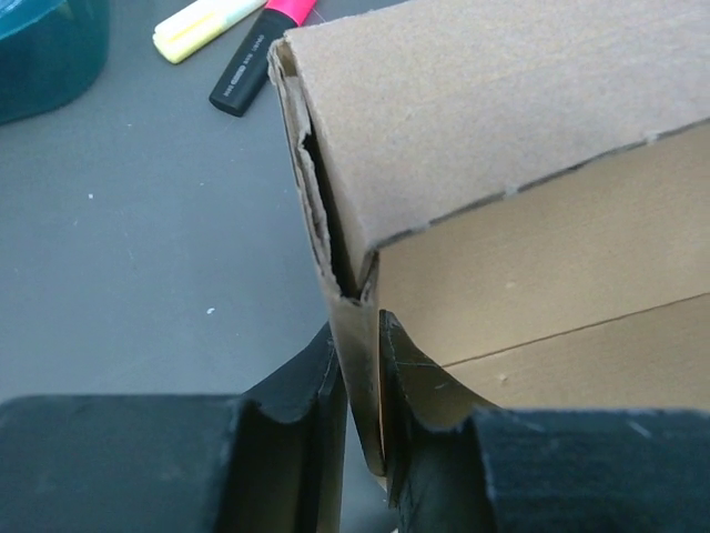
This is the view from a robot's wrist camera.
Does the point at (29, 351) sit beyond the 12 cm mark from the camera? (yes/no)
yes
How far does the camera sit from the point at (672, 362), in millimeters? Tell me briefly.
From the lens, the point at (672, 362) is about 212 mm away.
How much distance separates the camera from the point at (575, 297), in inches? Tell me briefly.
In camera coordinates, the point at (575, 297) has a depth of 7.6 in.
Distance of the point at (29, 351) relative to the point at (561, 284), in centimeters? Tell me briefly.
The distance separating the point at (561, 284) and the point at (29, 351) is roughly 27.4 cm.
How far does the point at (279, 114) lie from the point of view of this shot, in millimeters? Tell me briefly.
The point at (279, 114) is at a depth of 274 mm.
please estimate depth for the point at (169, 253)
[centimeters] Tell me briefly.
The depth of the point at (169, 253) is 24.9 cm.
